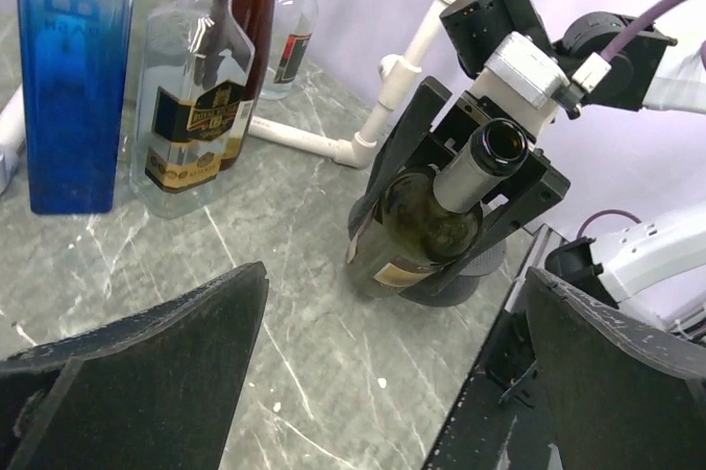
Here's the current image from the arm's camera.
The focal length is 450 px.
How much more forward travel do the fingers need to be level with the blue bottle near (74, 1)? [metres] Return JSON.

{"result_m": 0.208}

The labelled bottle near (421, 225): how far in front of the fingers, along the direction the hand points? [metres] Return JSON.

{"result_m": 0.105}

Which way, and how far, should the hand shift sideways to be centered on the labelled bottle near (421, 225)? [metres] Return JSON. Use signs: + is right.

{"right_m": 0.011}

How far is the blue bottle near (74, 1) laterally from where the fingertips are? [metres] Return JSON. Count right as positive.

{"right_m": -0.214}

